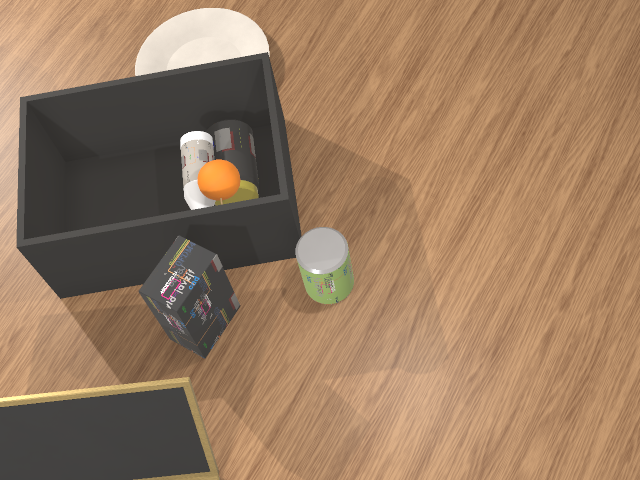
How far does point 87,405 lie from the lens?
117.4 cm

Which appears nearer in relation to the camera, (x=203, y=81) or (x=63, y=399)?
(x=63, y=399)

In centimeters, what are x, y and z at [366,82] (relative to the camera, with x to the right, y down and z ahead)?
(7.8, -26.3, 156.2)

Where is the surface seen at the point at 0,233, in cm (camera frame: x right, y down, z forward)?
(-51.2, -1.0, 150.2)

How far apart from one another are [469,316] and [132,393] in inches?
19.27

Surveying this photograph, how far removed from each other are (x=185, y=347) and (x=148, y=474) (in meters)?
0.195

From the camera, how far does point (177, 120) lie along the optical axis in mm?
1494

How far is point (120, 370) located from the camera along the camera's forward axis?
53.75 inches

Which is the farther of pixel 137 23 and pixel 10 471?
pixel 137 23

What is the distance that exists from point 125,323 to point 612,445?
0.712 meters

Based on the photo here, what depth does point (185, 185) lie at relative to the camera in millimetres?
1386

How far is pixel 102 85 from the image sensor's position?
1402 millimetres

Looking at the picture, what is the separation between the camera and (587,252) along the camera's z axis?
53.96 inches

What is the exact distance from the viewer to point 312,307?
4.522ft

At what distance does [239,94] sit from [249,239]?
0.822 feet

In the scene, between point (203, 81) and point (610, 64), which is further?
point (610, 64)

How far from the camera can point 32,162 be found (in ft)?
4.536
